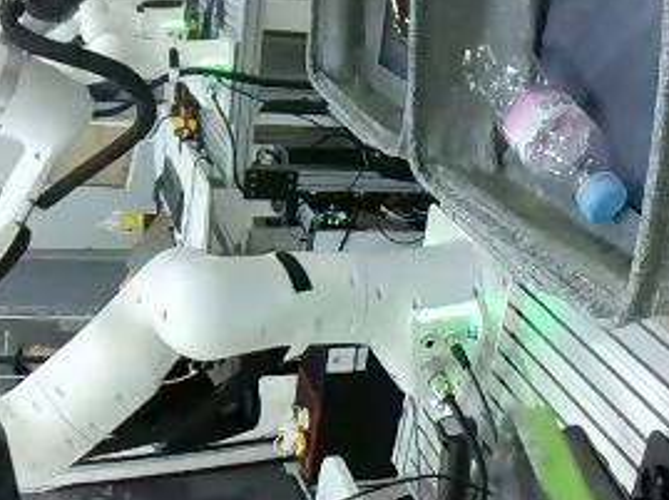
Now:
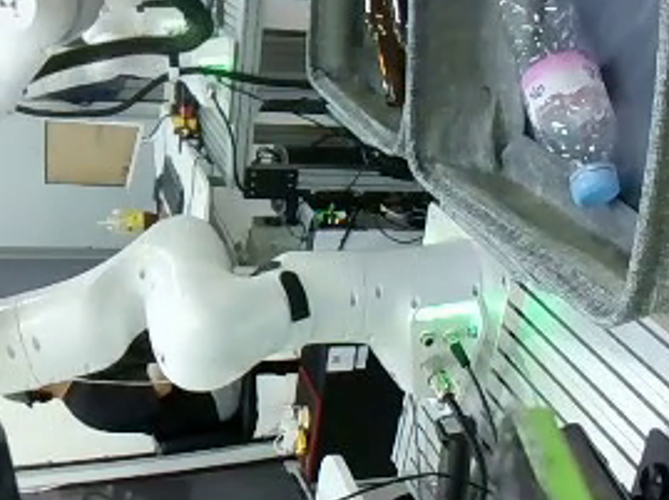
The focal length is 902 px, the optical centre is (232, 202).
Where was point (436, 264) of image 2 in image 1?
[437, 266]
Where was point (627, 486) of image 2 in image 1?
[628, 487]
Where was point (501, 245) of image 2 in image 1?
[502, 246]
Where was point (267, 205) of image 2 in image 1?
[267, 205]
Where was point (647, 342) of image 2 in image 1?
[649, 343]
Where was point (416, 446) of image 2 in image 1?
[416, 447]
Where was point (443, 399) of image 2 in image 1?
[444, 400]
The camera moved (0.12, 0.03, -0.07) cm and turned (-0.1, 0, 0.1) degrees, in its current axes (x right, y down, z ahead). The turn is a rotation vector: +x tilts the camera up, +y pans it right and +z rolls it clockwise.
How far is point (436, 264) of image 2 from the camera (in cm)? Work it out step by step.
Match in image 1: (437, 266)
Lens distortion: small
Without the rotation = (437, 266) rotated by (0.1, 0, -0.1) degrees = (437, 264)
Parallax in x = 437 − 436 = 1 px, too small to triangulate
Estimated depth ≈ 105.9 cm
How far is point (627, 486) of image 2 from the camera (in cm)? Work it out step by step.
Match in image 1: (628, 487)
Lens distortion: too large to triangulate
Estimated depth ≈ 74.7 cm
